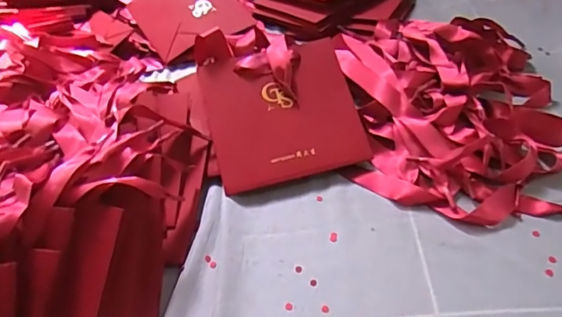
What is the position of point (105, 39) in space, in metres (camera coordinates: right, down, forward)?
(-0.240, -0.163, 0.663)

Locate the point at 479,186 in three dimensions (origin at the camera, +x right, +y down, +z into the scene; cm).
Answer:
(17.1, 2.4, 41.9)

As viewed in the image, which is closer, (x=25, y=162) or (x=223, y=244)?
(x=25, y=162)

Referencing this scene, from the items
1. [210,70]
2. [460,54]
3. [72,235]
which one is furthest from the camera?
[460,54]

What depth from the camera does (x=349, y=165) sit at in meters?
0.457

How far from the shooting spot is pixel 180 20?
68.1 cm

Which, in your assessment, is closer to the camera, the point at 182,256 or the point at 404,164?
the point at 182,256

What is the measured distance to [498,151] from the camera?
43.5 centimetres

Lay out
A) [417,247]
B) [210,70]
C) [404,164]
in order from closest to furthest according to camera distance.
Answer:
[417,247] < [404,164] < [210,70]

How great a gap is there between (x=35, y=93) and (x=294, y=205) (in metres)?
0.294

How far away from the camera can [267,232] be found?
16.18 inches

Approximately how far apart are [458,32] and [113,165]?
0.403m

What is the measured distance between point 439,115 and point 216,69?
22.5 centimetres

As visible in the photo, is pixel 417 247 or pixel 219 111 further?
pixel 219 111

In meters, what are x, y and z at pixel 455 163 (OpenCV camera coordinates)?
(0.153, 0.005, 0.425)

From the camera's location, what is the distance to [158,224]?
36.2 centimetres

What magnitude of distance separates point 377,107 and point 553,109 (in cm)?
18.8

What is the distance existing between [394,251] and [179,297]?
170 mm

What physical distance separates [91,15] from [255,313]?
563 millimetres

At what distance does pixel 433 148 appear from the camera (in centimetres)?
43.9

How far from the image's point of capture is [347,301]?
1.169 ft

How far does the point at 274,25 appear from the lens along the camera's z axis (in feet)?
2.329

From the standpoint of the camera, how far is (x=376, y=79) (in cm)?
51.1
